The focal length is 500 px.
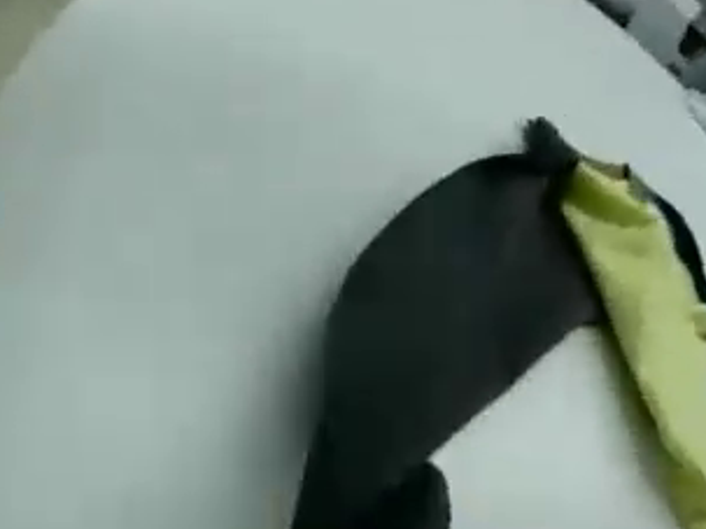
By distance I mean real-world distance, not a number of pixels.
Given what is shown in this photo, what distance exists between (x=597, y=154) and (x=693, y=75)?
2.426 metres

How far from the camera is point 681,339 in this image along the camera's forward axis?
322 millimetres

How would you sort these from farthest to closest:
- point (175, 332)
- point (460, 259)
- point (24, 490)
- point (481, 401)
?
1. point (460, 259)
2. point (481, 401)
3. point (175, 332)
4. point (24, 490)

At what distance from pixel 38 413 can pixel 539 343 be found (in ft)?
0.747

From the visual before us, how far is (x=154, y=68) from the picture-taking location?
233 millimetres

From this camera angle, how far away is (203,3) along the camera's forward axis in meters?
0.282

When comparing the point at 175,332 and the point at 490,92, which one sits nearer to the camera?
the point at 175,332

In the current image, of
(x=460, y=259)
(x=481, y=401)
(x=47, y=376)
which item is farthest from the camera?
(x=460, y=259)

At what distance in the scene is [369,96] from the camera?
294 millimetres

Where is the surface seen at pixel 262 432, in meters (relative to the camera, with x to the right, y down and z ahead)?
(-0.032, 0.057, 0.163)

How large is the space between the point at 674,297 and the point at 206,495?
36.2cm

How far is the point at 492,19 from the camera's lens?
495 millimetres

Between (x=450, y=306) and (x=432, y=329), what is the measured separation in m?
0.018

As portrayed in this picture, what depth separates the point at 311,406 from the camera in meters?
0.176

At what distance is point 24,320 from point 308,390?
109 mm

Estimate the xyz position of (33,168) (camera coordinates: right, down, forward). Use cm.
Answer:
(-13.2, -4.8, 17.5)

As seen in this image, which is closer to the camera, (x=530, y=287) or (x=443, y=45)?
(x=530, y=287)

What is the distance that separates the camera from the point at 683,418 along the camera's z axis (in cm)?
25.0

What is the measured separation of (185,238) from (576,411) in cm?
21.3

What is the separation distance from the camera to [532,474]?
206 mm

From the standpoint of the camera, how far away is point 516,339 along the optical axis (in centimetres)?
23.3

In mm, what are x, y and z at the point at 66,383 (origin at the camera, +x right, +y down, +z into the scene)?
(-96, 34, 141)

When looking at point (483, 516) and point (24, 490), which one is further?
point (483, 516)
